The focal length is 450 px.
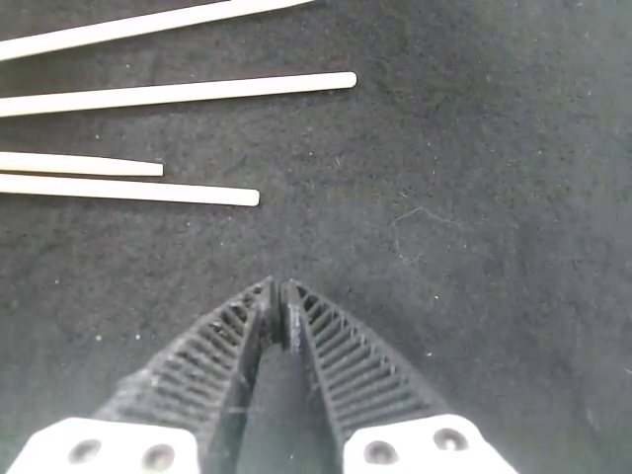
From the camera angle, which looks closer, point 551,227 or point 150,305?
point 150,305

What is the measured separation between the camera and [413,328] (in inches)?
6.42

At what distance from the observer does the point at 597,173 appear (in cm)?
19.3

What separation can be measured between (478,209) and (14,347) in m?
0.17

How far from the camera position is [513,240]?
0.18 metres

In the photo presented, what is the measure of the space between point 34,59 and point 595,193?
0.23 metres

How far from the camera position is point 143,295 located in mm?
149

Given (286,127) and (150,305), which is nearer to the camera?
(150,305)

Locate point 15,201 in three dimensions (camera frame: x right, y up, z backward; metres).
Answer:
(-0.098, 0.009, -0.149)

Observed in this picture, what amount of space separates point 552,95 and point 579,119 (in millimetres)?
16

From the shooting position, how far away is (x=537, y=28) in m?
0.21

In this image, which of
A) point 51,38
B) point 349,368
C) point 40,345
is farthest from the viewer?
point 51,38

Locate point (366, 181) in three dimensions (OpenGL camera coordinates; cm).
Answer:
(2.2, 1.9, -17.3)

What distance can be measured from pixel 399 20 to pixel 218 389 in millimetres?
169

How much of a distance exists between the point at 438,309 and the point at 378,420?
0.291 ft

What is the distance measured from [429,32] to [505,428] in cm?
16.1

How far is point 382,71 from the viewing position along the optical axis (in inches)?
7.33

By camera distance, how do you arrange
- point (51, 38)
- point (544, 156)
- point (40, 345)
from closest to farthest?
1. point (40, 345)
2. point (51, 38)
3. point (544, 156)

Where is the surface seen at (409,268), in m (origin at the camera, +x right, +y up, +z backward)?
(0.037, -0.014, -0.168)

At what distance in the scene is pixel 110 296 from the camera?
148mm

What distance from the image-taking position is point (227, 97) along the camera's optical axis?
0.560 feet

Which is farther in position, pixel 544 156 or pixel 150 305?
pixel 544 156

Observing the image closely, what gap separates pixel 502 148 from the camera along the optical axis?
0.19m
